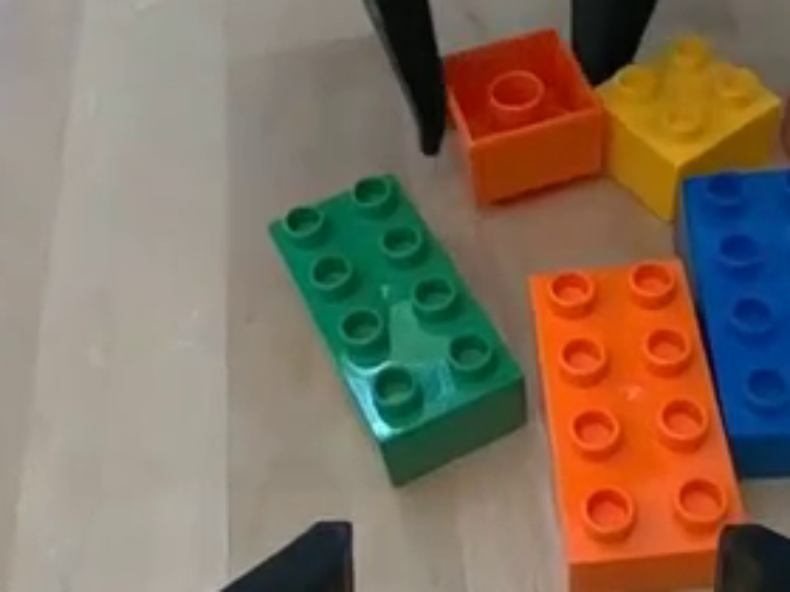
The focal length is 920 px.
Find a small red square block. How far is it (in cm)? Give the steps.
Position in the image: (531, 119)
Edges: (508, 41), (547, 185)
Apparent size = √((547 − 508)² + (185 − 41)²) = 149 px
True size ≈ 3.6 cm
Distance = focal length × true size / apparent size = 920 × 3.6 / 149 = 22.2 cm
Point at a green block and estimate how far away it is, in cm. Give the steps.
Position in the image: (424, 359)
Edges: (333, 354), (467, 288)
Apparent size = √((467 − 333)² + (354 − 288)²) = 149 px
True size ≈ 3.0 cm
Distance = focal length × true size / apparent size = 920 × 3.0 / 149 = 18.5 cm
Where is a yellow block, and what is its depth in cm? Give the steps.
Position in the image: (692, 111)
Edges: (606, 166), (757, 82)
Apparent size = √((757 − 606)² + (166 − 82)²) = 173 px
True size ≈ 3.8 cm
Distance = focal length × true size / apparent size = 920 × 3.8 / 173 = 20.2 cm
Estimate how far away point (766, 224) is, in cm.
19.0
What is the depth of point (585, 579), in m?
0.16
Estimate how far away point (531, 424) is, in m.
0.19
